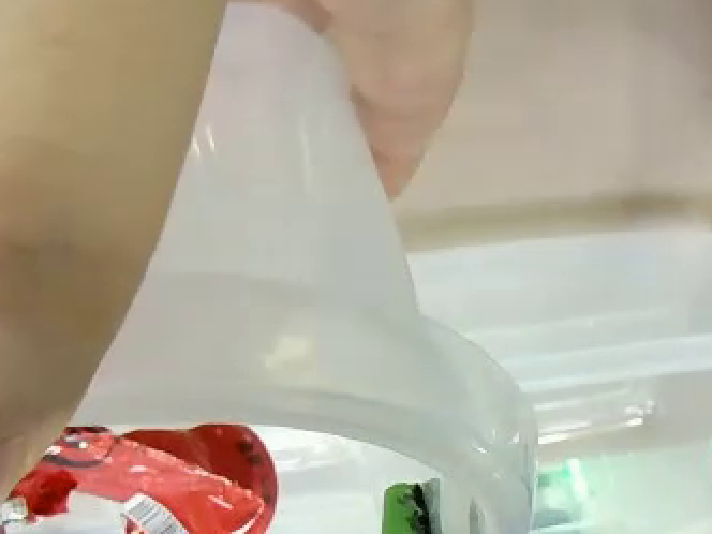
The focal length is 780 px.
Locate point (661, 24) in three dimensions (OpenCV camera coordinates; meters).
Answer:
(0.120, -0.100, 0.287)

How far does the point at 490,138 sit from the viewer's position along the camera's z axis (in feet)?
1.05

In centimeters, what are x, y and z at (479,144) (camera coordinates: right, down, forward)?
(5.1, -5.2, 32.2)

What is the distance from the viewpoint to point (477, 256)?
0.36 m

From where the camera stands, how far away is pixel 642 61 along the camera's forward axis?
0.30 metres

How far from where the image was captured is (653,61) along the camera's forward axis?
29.8 cm

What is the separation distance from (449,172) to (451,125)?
2.4 centimetres

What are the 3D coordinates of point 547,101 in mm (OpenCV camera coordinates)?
(77, -69, 309)

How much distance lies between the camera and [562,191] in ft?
1.12

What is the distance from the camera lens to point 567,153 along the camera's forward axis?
1.076 ft

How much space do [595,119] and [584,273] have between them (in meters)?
0.08

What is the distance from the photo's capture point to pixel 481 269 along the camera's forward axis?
14.19 inches

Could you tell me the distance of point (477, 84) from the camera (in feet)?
0.99

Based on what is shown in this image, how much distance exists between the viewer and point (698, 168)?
0.34m
